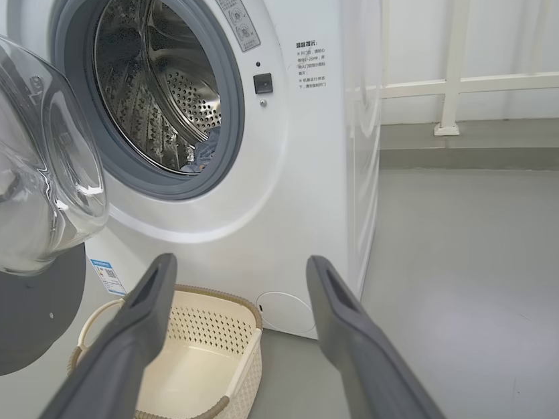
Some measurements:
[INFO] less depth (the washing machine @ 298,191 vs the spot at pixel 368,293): the washing machine @ 298,191
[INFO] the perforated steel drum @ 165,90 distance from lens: 686 millimeters
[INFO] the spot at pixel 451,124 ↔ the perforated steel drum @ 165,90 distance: 806 millimeters
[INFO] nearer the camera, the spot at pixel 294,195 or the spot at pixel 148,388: the spot at pixel 294,195
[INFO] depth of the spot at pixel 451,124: 1014 millimeters
